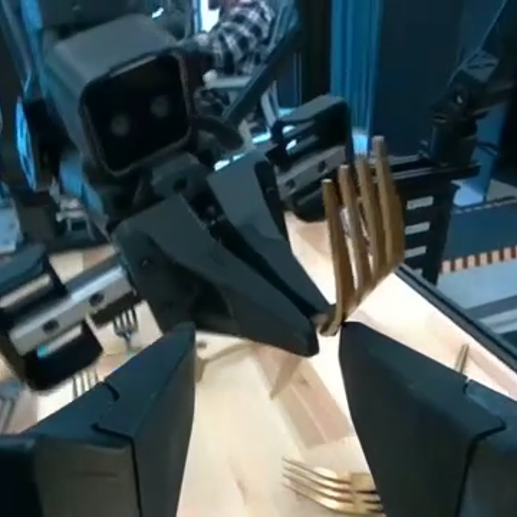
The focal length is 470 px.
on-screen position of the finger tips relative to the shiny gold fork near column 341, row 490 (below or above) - Above.
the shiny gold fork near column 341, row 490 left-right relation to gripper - Right.
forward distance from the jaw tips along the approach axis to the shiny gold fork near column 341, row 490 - 12 cm.
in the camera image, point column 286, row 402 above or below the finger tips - Below.
